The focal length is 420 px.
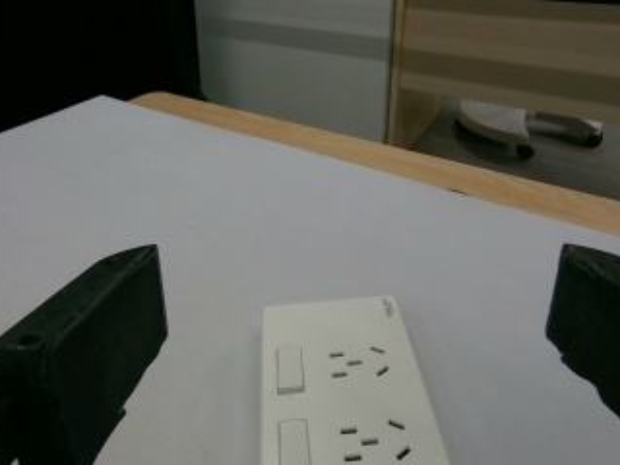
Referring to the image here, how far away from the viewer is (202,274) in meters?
0.33

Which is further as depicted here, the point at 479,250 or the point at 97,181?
the point at 97,181

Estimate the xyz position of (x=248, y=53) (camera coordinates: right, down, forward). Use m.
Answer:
(-0.248, -0.733, 1.721)

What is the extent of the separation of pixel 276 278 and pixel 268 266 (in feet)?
0.05

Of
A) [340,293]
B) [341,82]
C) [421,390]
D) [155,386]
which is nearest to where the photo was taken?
[421,390]

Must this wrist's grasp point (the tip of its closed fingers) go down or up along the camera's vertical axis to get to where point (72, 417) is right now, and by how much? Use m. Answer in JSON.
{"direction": "down", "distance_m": 0.021}

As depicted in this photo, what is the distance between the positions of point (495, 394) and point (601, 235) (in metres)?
0.20

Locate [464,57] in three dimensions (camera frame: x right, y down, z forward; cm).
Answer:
(49.7, -56.5, 133.9)

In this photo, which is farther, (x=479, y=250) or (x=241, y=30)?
(x=241, y=30)

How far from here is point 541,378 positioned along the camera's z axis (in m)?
0.24

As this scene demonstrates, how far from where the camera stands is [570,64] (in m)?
1.20

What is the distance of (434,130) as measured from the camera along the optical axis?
1909mm

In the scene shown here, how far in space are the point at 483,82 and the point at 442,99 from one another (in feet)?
2.24

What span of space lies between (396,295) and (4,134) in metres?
0.56

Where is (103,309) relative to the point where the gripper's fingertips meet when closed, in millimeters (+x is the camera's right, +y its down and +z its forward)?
(-46, 6, -41)

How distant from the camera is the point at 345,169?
44.9 centimetres

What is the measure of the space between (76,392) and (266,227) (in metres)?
0.31

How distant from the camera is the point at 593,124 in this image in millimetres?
1735

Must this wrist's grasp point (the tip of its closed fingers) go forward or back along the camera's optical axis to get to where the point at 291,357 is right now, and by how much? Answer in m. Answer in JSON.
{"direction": "forward", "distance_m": 0.121}

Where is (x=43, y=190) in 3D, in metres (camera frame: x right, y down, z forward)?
(-0.275, -0.043, 0.439)

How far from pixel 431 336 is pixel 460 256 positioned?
0.286ft

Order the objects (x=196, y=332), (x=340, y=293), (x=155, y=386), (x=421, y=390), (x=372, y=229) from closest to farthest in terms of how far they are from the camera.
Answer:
(x=421, y=390) → (x=155, y=386) → (x=196, y=332) → (x=340, y=293) → (x=372, y=229)

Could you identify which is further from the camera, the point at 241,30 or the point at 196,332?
the point at 241,30

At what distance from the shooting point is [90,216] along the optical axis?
39.7 cm

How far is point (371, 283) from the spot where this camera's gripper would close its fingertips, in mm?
204

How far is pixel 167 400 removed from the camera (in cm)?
24.3

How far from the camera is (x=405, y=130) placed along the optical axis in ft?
5.52
